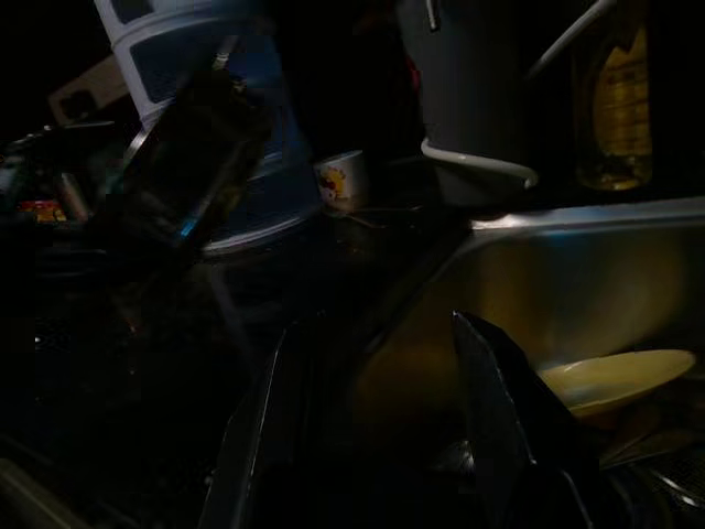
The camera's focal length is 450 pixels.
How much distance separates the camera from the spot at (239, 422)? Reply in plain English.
Measured from the camera, the spot at (239, 422) is 0.073 meters away.
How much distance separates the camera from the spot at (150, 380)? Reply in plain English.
Measured from the camera, the spot at (150, 380) is 0.328 meters away.
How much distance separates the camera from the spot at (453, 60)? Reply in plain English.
Measured from the camera, the spot at (453, 60) is 0.445 meters away.
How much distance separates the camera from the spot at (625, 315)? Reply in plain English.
Measured from the camera, the spot at (625, 315) is 0.448 meters away.
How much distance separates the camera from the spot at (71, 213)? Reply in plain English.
Measured from the camera, the spot at (71, 213) is 0.850 meters away.
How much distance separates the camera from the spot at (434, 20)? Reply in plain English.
Measured from the camera, the spot at (434, 20) is 0.415 meters away.
